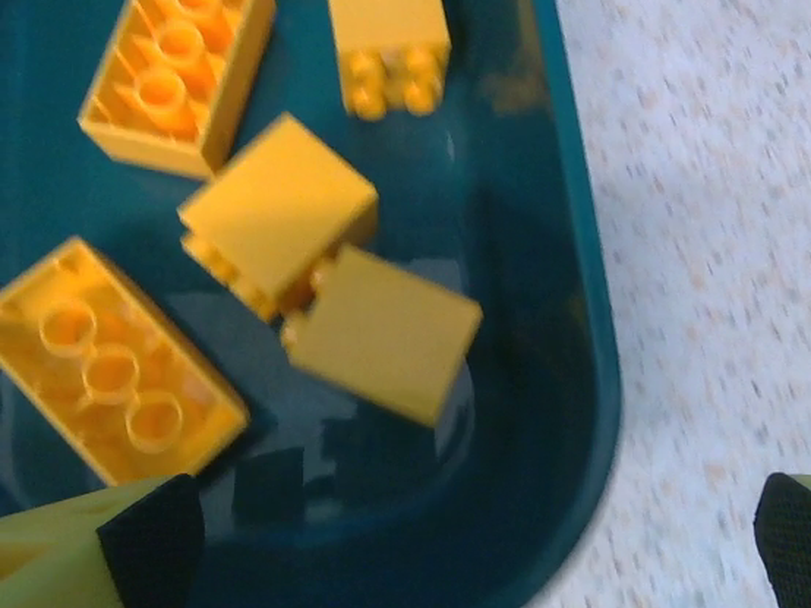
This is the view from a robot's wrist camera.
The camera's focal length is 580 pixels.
**How big is the gap between the gripper tips and the dark teal plastic tub at pixel [356, 525], in centimetres? Roughly is fine.**
8

**To have my jaws aim straight at the small orange-yellow plastic brick at pixel [385, 2], which way in my camera view: up or down?**
up

**How far is the small orange-yellow plastic brick at pixel [385, 2] beyond where the jaws currently end, along the gripper axis, in centimetres? Roughly is fine.**
11

**Looking at the image, is the small orange-yellow plastic brick at pixel [385, 2] situated on the gripper's left or right?**
left

